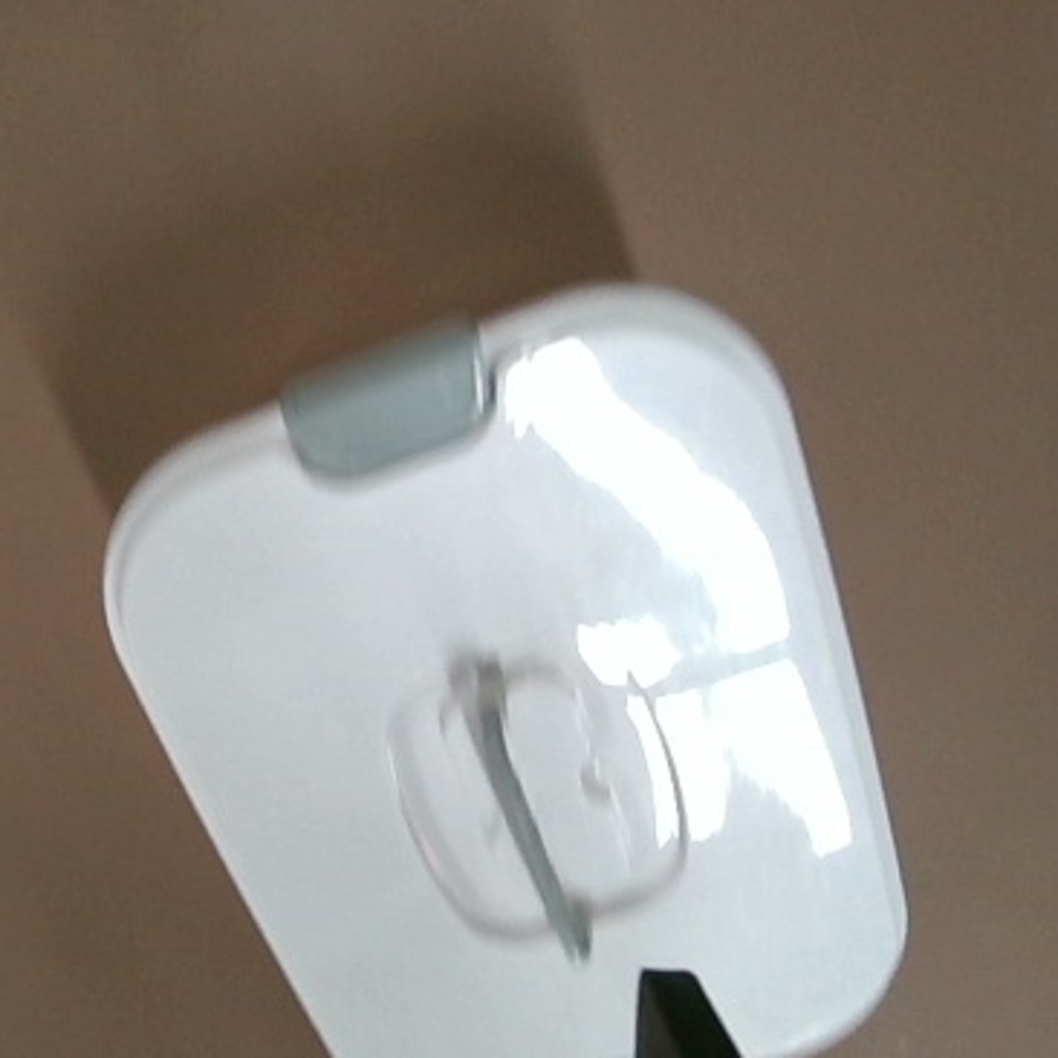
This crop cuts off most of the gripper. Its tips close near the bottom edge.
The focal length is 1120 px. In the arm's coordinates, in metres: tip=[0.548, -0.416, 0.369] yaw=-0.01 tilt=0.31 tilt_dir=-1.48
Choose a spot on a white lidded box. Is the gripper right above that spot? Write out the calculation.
White lidded box: at (513, 741)
Where the gripper would land: (321, 540)
Error right in the picture ≈ 0.066 m
Error up in the picture ≈ -0.077 m
Picture right, in the arm's axes = (cos(yaw), sin(yaw)) = (cos(-0.01), sin(-0.01)) = (1.000, -0.010)
Picture up, in the arm's axes = (-sin(yaw), cos(yaw)) = (0.010, 1.000)
Move = error right * picture right + error up * picture up = 0.066 * (1.000, -0.010) + (-0.077) * (0.010, 1.000) = (0.065, -0.078) m
Target = tip + move = (0.548, -0.416) + (0.065, -0.078) = (0.613, -0.494) m
Length of the move = sqrt(0.065^2 + (-0.078)^2) = 0.102 m
Lined up (within 0.02 m)? 0.102 >= 0.02, so no
